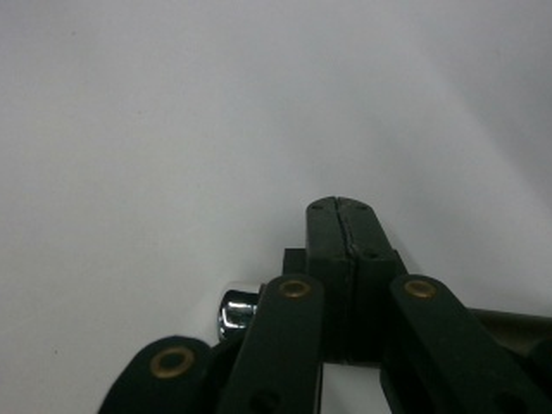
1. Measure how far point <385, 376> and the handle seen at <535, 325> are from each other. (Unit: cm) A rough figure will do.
4 centimeters
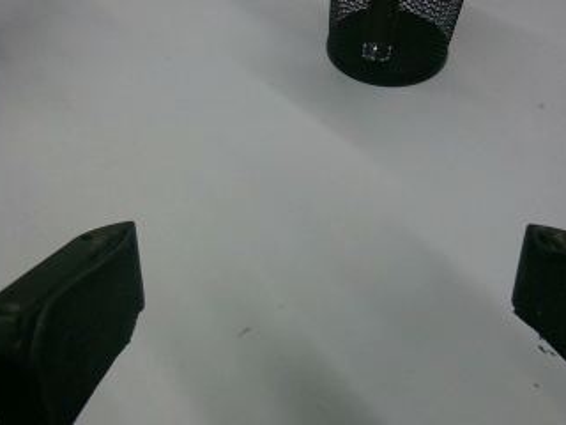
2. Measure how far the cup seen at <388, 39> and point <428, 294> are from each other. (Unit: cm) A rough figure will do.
15 centimeters
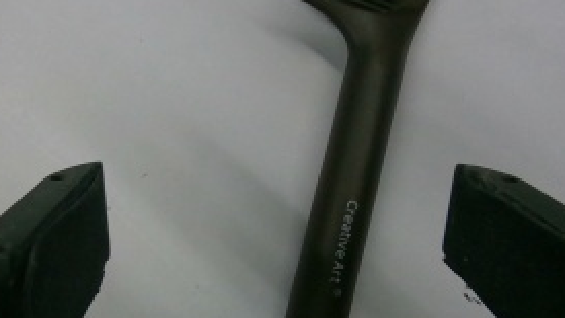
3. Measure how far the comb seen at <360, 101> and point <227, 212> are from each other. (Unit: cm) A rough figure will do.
6 centimeters
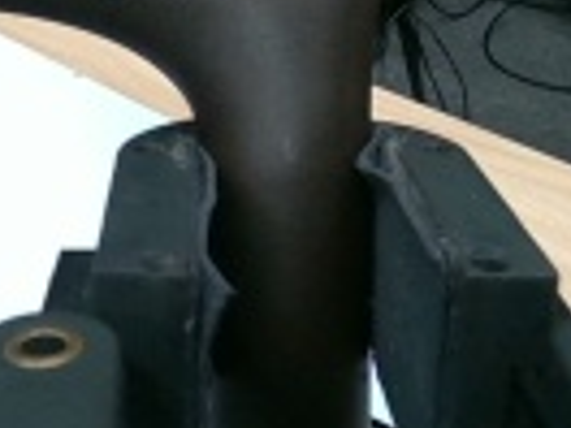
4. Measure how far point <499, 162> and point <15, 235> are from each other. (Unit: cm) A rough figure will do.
19 centimeters
